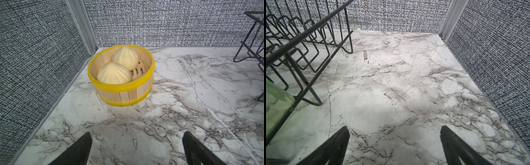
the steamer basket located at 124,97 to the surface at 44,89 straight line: 0.256 m
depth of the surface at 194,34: 0.389 m
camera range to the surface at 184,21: 0.365 m
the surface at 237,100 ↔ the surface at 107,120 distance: 0.296 m
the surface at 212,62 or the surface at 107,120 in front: The surface at 107,120
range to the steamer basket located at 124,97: 0.196 m
